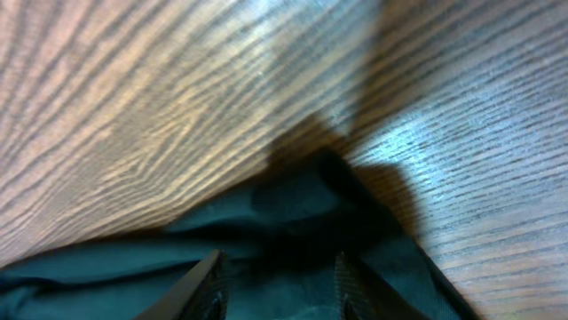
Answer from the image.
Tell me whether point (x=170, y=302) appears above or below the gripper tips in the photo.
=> below
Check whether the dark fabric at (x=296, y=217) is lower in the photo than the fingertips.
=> no
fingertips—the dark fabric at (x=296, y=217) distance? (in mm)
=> 29
